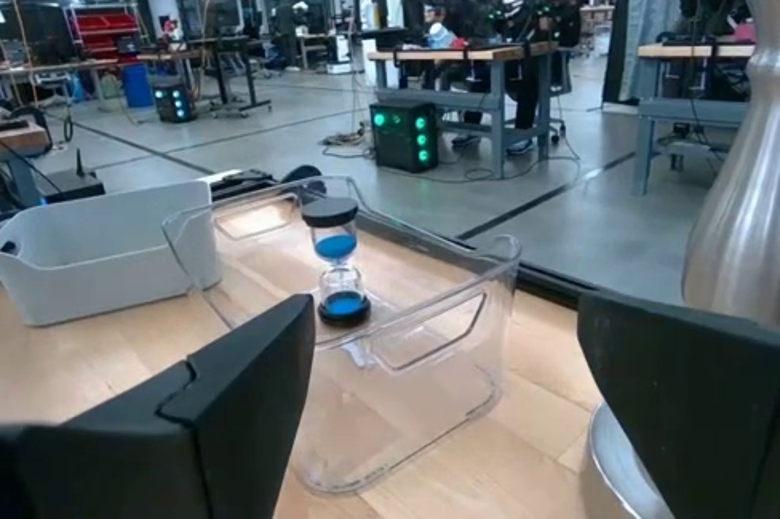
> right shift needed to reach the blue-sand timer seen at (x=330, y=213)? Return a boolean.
False
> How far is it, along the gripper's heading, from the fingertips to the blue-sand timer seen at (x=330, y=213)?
0.290 m.
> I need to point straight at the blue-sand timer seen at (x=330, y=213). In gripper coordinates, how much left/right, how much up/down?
Left 0.070 m and down 0.075 m.
